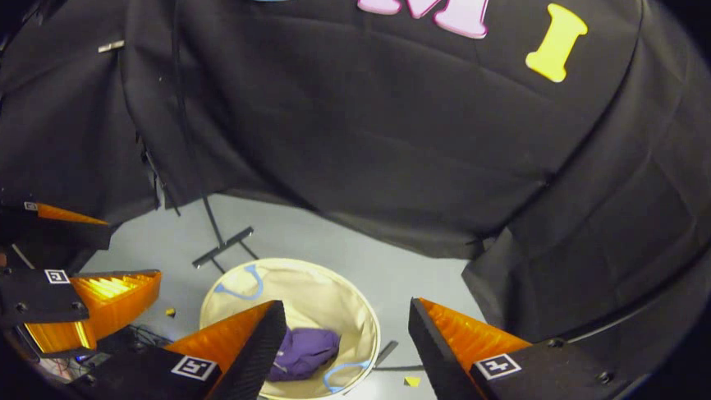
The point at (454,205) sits 37 inches from the camera.
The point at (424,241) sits 42 inches from the camera.
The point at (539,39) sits 18 inches from the camera.
